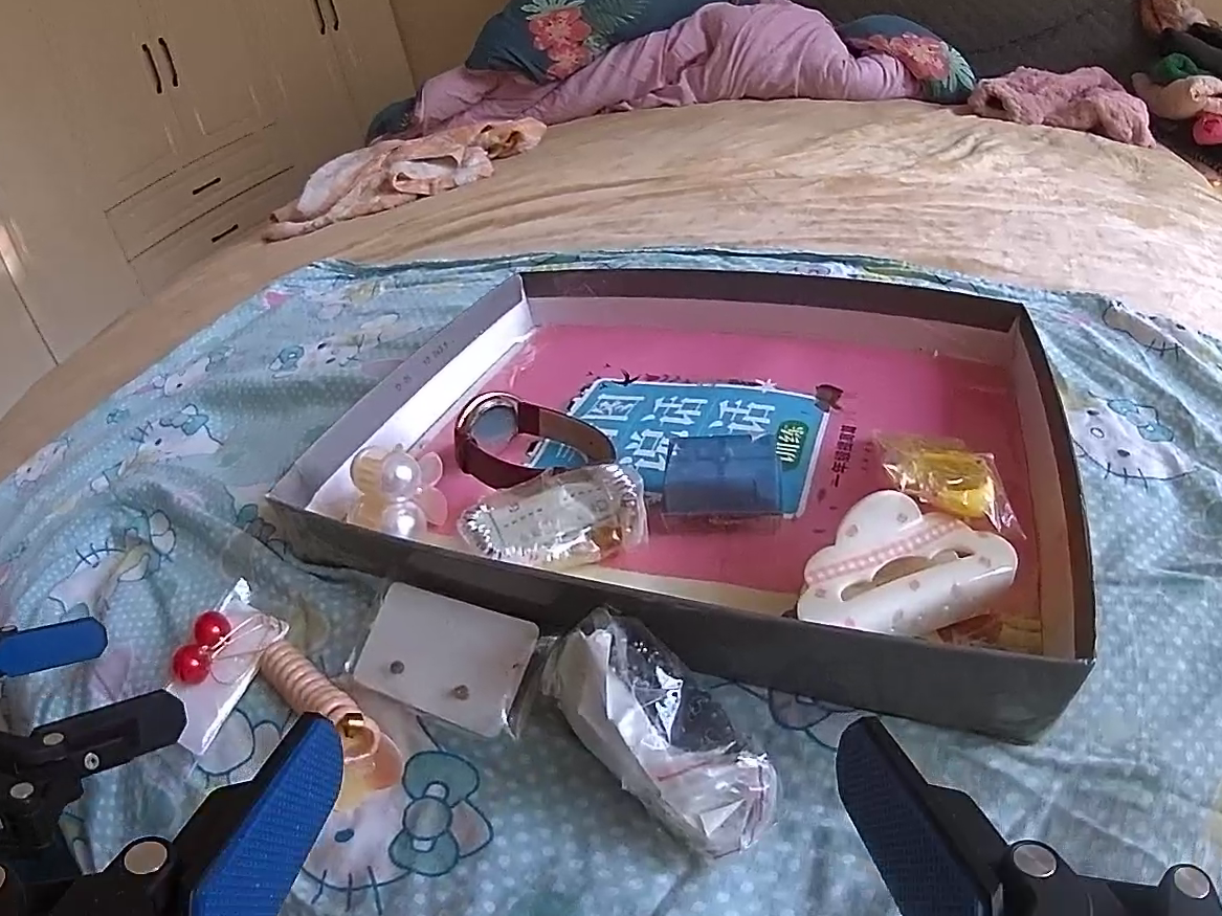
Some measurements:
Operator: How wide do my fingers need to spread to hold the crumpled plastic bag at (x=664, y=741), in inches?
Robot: 1.3 inches
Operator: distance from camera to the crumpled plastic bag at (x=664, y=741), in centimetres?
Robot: 16.1 centimetres
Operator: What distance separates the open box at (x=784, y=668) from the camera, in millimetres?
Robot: 172 millimetres
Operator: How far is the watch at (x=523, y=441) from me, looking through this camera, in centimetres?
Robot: 29.9 centimetres
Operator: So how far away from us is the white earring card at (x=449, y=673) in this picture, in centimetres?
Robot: 20.5 centimetres
